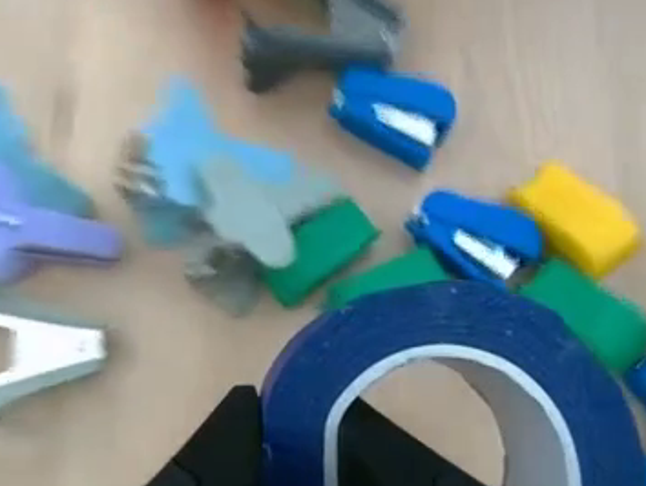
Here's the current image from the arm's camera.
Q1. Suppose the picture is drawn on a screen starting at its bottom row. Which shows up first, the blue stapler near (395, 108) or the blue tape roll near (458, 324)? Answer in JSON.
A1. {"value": "the blue tape roll"}

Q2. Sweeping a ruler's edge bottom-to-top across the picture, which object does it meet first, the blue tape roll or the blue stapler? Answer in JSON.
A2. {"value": "the blue tape roll"}

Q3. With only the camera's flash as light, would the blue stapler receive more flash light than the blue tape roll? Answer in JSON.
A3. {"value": "no"}

